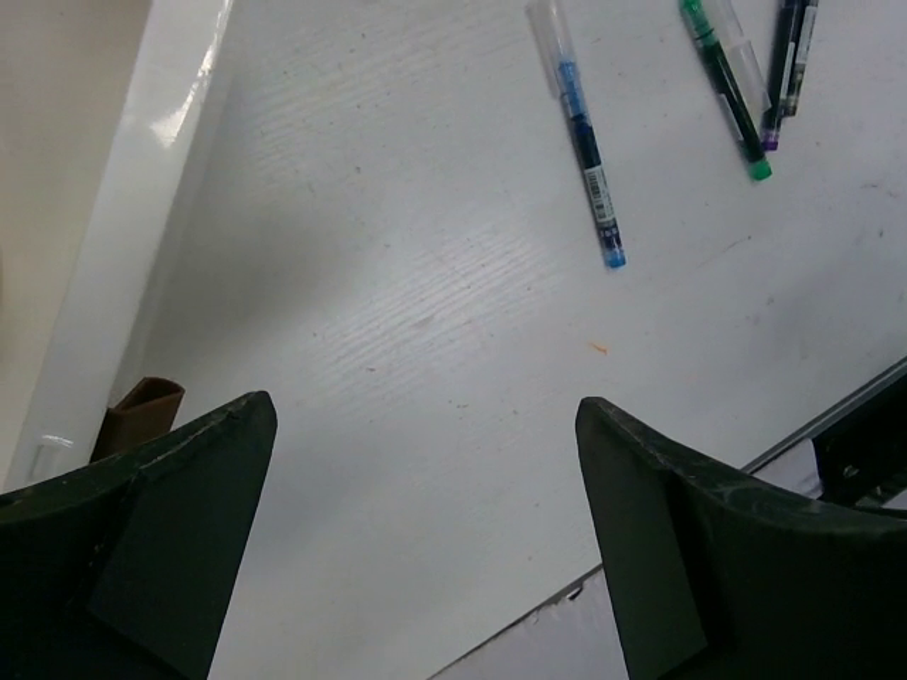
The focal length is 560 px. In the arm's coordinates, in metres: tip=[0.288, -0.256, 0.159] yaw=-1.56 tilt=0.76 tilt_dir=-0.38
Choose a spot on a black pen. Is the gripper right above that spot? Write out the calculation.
Black pen: pixel (785, 63)
Going straight down, the gripper lands at: (339, 326)
Error right in the image: about 0.256 m
Error up in the image: about 0.142 m
Image right, in the arm's axes = (cos(yaw), sin(yaw)) = (cos(-1.56), sin(-1.56)) = (0.011, -1.000)
Image up, in the arm's axes = (-sin(yaw), cos(yaw)) = (1.000, 0.011)
Move = error right * image right + error up * image up = 0.256 * (0.011, -1.000) + 0.142 * (1.000, 0.011) = (0.145, -0.254) m
Goal = tip + move = (0.288, -0.256) + (0.145, -0.254) = (0.433, -0.510) m
Distance to move = sqrt(0.145^2 + (-0.254)^2) = 0.292 m
Lined up (within 0.02 m)? 0.292 >= 0.02, so no
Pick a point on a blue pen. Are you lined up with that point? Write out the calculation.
Blue pen: pixel (559, 36)
Going straight down, the gripper lands at: (339, 326)
Error right in the image: about 0.115 m
Error up in the image: about 0.144 m
Image right, in the arm's axes = (cos(yaw), sin(yaw)) = (cos(-1.56), sin(-1.56)) = (0.011, -1.000)
Image up, in the arm's axes = (-sin(yaw), cos(yaw)) = (1.000, 0.011)
Move = error right * image right + error up * image up = 0.115 * (0.011, -1.000) + 0.144 * (1.000, 0.011) = (0.145, -0.113) m
Goal = tip + move = (0.288, -0.256) + (0.145, -0.113) = (0.433, -0.369) m
Distance to move = sqrt(0.145^2 + (-0.113)^2) = 0.184 m
Lined up (within 0.02 m)? 0.184 >= 0.02, so no
